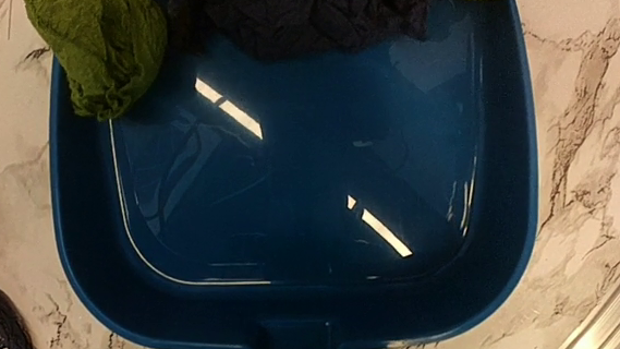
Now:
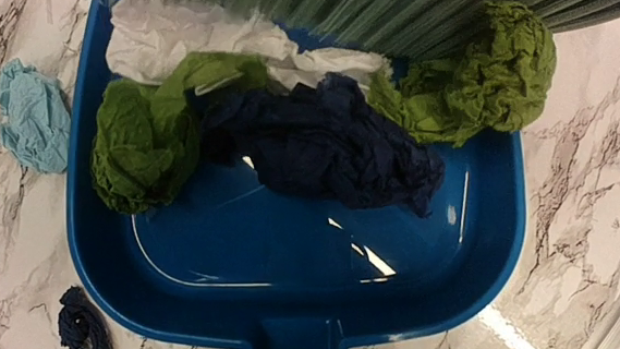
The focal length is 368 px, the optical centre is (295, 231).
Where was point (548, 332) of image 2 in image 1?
[556, 296]
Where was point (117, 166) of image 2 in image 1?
moved
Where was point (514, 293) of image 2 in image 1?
hidden
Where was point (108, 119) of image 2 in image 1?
moved
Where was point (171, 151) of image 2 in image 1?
moved
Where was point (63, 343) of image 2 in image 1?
out of view
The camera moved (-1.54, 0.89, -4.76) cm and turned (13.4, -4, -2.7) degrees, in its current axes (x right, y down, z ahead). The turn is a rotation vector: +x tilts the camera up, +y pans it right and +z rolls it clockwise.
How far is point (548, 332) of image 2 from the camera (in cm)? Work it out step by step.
Match in image 1: (556, 296)
Lens distortion: too large to triangulate
Estimated depth ≈ 16.0 cm
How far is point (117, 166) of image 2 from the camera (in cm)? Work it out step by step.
Match in image 1: it moved, so can't triangulate
Estimated depth ≈ 8.2 cm
